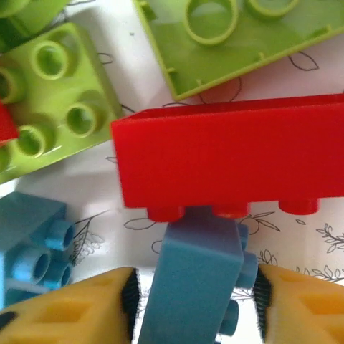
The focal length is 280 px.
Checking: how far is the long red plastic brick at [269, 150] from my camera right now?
5.4 centimeters.

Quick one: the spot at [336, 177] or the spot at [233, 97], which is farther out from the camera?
The spot at [233, 97].

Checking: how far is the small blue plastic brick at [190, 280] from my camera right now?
6.9 centimeters.

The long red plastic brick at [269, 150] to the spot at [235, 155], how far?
0.7 centimeters.

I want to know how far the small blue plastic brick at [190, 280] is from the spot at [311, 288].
3.2 centimeters.

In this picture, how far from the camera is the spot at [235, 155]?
5.5 centimeters.

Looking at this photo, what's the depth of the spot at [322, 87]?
7.7 centimeters.

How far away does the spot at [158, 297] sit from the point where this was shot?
7.2 centimeters.

